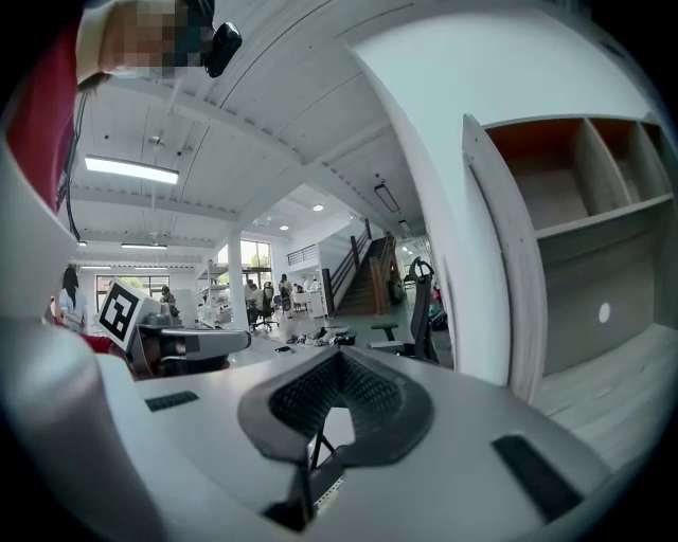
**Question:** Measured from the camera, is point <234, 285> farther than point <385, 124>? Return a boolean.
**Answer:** true

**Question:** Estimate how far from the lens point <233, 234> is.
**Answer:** around 3.24 metres

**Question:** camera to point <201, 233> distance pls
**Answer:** around 3.32 metres

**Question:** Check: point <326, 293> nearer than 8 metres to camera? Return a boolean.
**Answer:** true

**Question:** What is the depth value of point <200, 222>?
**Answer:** around 2.83 metres

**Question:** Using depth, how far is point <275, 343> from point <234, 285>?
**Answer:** around 1.69 metres

